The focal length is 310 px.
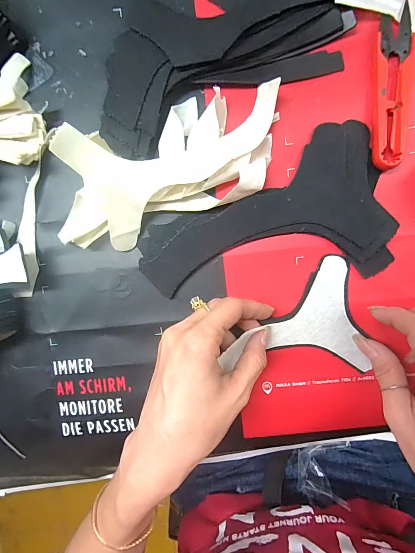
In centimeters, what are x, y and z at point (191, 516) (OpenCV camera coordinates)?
(-1.8, 28.2, 35.9)

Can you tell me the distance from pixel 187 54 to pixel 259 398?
10.80 inches

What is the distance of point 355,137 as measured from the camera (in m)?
0.234

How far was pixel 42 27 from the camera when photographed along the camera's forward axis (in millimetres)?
249

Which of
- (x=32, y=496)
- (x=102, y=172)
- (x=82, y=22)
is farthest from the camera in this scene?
(x=32, y=496)

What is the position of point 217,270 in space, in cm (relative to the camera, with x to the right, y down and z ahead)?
(0.9, -0.5, 25.7)

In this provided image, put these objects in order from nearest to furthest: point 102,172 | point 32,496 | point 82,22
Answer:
point 102,172
point 82,22
point 32,496

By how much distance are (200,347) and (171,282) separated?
79 millimetres

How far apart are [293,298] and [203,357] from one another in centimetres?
10.3

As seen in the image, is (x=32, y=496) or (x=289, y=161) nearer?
(x=289, y=161)

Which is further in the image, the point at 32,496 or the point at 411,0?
the point at 32,496

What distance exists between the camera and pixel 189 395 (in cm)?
19.1

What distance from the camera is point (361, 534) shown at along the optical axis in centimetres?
24.6

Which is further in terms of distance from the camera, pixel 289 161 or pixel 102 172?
pixel 289 161

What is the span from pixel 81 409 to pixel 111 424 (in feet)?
0.098

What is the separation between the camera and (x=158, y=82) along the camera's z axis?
22.8 centimetres

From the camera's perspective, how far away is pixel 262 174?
0.231 metres

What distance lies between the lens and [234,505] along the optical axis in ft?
1.084

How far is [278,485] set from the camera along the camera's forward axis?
32.6cm

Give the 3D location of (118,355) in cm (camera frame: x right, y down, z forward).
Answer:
(-7.8, 6.9, 26.8)

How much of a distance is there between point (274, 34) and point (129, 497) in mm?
339

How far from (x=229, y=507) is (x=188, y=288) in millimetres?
252

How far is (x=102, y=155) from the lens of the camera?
218 millimetres
